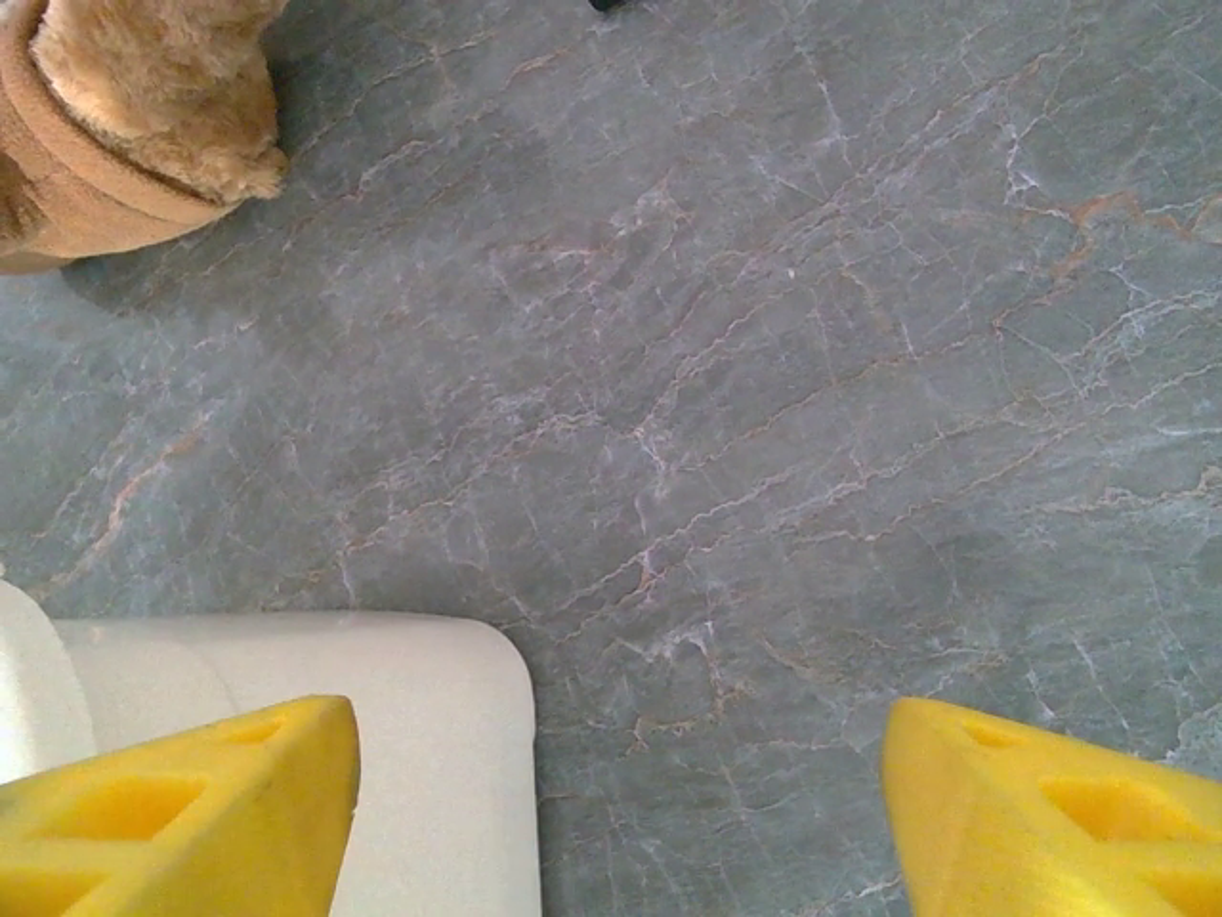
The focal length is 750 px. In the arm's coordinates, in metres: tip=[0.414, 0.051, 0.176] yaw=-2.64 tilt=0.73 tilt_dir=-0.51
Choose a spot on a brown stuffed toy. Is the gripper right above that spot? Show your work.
Brown stuffed toy: at (138, 104)
Where the gripper would land: (834, 631)
Error right in the picture ≈ -0.239 m
Error up in the picture ≈ 0.195 m
Picture right, in the arm's axes = (cos(yaw), sin(yaw)) = (cos(-2.64), sin(-2.64)) = (-0.877, -0.481)
Picture up, in the arm's axes = (-sin(yaw), cos(yaw)) = (0.481, -0.877)
Move = error right · picture right + error up · picture up = -0.239 · (-0.877, -0.481) + 0.195 · (0.481, -0.877) = (0.303, -0.056) m
New position = tip + move = (0.414, 0.051) + (0.303, -0.056) = (0.717, -0.005) m
Length of the move = √(0.303² + (-0.056)²) = 0.308 m
Lined up (within 0.02 m)? 0.308 ≥ 0.02, so no
